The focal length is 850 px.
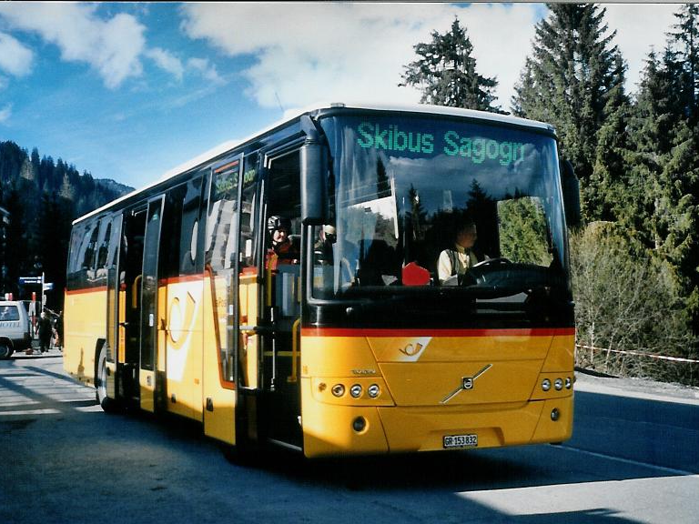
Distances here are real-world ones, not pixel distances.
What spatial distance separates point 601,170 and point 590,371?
998 cm

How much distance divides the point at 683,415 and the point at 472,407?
727 centimetres

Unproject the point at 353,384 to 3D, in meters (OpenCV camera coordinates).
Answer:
(0.03, 0.96, 6.68)

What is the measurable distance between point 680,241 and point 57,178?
72.6ft

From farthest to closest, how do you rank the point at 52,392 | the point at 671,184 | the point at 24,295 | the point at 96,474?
the point at 671,184 → the point at 52,392 → the point at 24,295 → the point at 96,474

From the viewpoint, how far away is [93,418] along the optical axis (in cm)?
1239

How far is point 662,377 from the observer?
22160 mm

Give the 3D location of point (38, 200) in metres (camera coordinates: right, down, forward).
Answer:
(-3.45, -0.68, 9.51)

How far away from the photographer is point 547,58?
17838 millimetres

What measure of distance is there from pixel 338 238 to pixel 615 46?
7260 mm

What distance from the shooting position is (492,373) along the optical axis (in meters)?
7.08

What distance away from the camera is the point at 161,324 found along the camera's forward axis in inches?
406

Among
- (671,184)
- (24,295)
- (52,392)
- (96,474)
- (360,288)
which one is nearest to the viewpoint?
(360,288)

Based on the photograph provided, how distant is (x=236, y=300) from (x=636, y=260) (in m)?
20.6

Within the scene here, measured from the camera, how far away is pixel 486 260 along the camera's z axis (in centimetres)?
706

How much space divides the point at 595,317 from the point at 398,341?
61.1 ft

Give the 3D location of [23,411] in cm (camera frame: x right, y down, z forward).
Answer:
(-494, 227, 1297)

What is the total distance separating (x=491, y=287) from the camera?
23.1 ft

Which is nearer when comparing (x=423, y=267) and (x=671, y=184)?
(x=423, y=267)

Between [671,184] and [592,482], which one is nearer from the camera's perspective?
[592,482]

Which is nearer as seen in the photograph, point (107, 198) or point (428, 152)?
point (428, 152)

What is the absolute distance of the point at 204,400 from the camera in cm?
880

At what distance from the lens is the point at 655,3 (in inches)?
311
